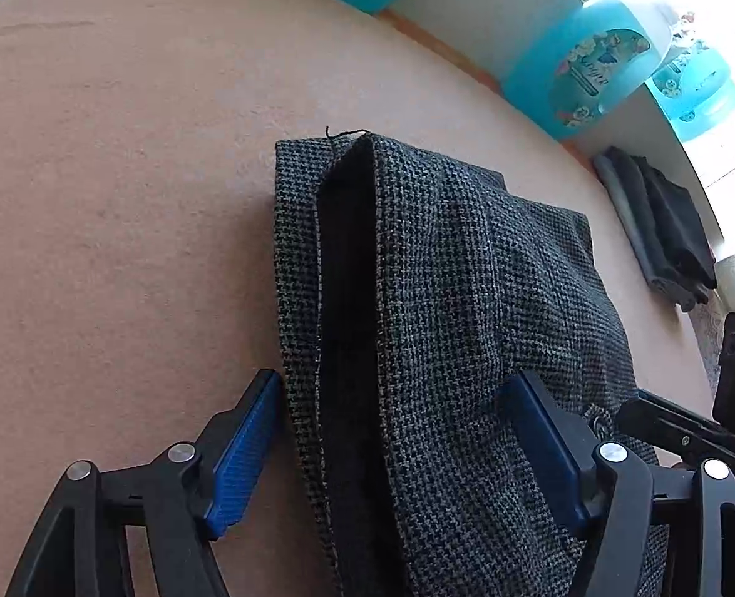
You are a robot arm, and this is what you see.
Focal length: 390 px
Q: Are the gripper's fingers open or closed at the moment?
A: Open
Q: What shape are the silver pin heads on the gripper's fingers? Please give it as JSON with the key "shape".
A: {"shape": "round"}
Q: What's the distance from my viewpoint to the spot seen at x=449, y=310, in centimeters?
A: 12.1
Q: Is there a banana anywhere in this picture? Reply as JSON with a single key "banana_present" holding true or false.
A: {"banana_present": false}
